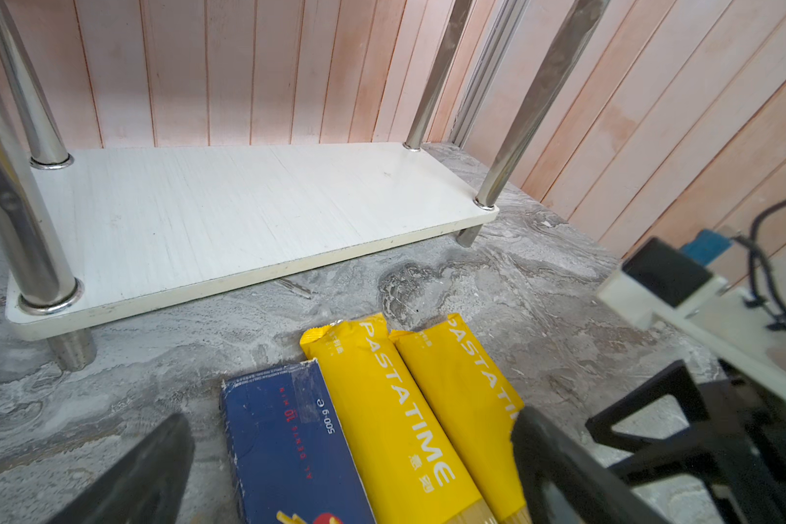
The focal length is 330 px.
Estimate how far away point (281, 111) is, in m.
0.58
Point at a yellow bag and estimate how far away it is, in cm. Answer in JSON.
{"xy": [473, 400], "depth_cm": 27.1}
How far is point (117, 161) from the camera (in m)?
0.32
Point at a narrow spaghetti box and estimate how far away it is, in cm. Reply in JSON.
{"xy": [297, 482], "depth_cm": 18.7}
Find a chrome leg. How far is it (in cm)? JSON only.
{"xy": [46, 148], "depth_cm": 28.2}
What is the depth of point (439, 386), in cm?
28.0
